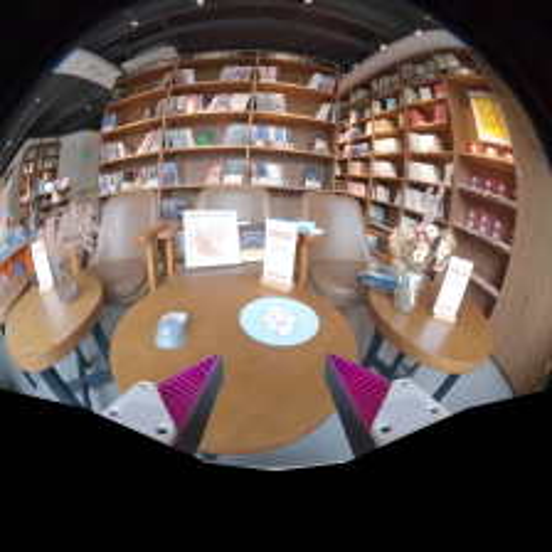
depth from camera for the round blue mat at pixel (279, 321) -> 529 mm.
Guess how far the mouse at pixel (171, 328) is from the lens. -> 404 mm.
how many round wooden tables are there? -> there are three round wooden tables.
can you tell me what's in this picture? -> an open gripper with pink pads reaches over a wooden table with a computer mouse, a blue mat, a framed picture and a sign on it, with chairs and full bookshelves behind.
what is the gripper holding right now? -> nothing, it's open and empty
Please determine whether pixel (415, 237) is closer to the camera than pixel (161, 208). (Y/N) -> Y.
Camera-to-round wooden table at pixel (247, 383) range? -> 352 mm.
